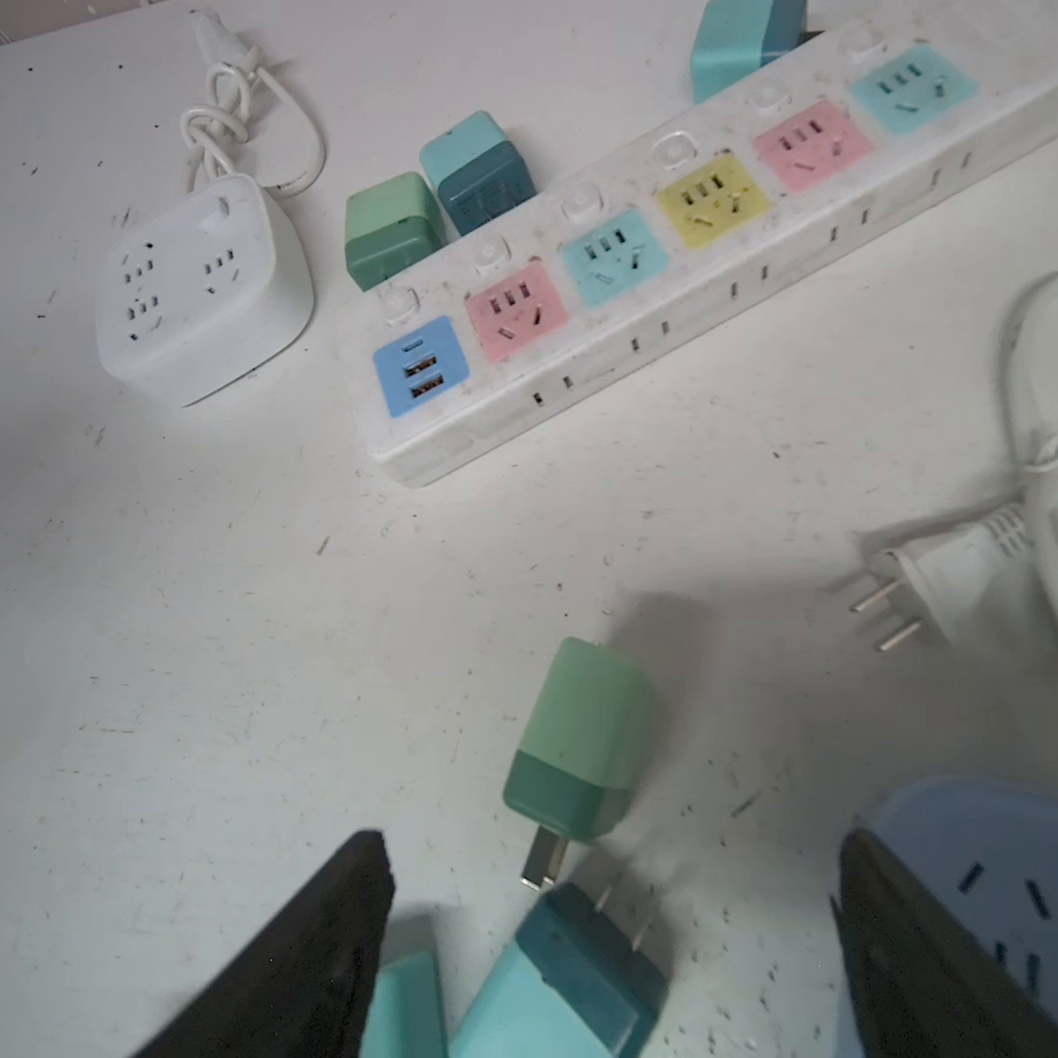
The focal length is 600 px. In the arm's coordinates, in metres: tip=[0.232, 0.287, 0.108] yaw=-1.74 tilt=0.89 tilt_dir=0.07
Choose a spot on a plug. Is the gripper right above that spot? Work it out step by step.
Plug: at (942, 567)
Where the gripper would land: (695, 819)
Gap right in the image: about 0.078 m
Gap up in the image: about 0.064 m
Image right, in the arm's axes = (cos(yaw), sin(yaw)) = (cos(-1.74), sin(-1.74)) = (-0.168, -0.986)
Image up, in the arm's axes = (-sin(yaw), cos(yaw)) = (0.986, -0.168)
Move = gap right * image right + gap up * image up = 0.078 * (-0.168, -0.986) + 0.064 * (0.986, -0.168) = (0.050, -0.088) m
Goal = tip + move = (0.232, 0.287) + (0.050, -0.088) = (0.282, 0.199) m
Distance to move = sqrt(0.050^2 + (-0.088)^2) = 0.101 m
Lined up (within 0.02 m)? 0.101 >= 0.02, so no
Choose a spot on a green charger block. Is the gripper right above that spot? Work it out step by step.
Green charger block: at (395, 229)
Where the gripper would land: (695, 819)
Gap right in the image: about -0.116 m
Gap up in the image: about 0.225 m
Image right, in the arm's axes = (cos(yaw), sin(yaw)) = (cos(-1.74), sin(-1.74)) = (-0.168, -0.986)
Image up, in the arm's axes = (-sin(yaw), cos(yaw)) = (0.986, -0.168)
Move = gap right * image right + gap up * image up = -0.116 * (-0.168, -0.986) + 0.225 * (0.986, -0.168) = (0.241, 0.077) m
Goal = tip + move = (0.232, 0.287) + (0.241, 0.077) = (0.473, 0.364) m
Distance to move = sqrt(0.241^2 + 0.077^2) = 0.253 m
Lined up (within 0.02 m)? 0.253 >= 0.02, so no
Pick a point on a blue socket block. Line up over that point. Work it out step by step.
Blue socket block: at (612, 258)
Where the gripper would land: (695, 819)
Gap right in the image: about -0.016 m
Gap up in the image: about 0.183 m
Image right, in the arm's axes = (cos(yaw), sin(yaw)) = (cos(-1.74), sin(-1.74)) = (-0.168, -0.986)
Image up, in the arm's axes = (-sin(yaw), cos(yaw)) = (0.986, -0.168)
Move = gap right * image right + gap up * image up = -0.016 * (-0.168, -0.986) + 0.183 * (0.986, -0.168) = (0.183, -0.015) m
Goal = tip + move = (0.232, 0.287) + (0.183, -0.015) = (0.415, 0.272) m
Distance to move = sqrt(0.183^2 + (-0.015)^2) = 0.184 m
Lined up to begin with (within 0.02 m)? 0.184 >= 0.02, so no
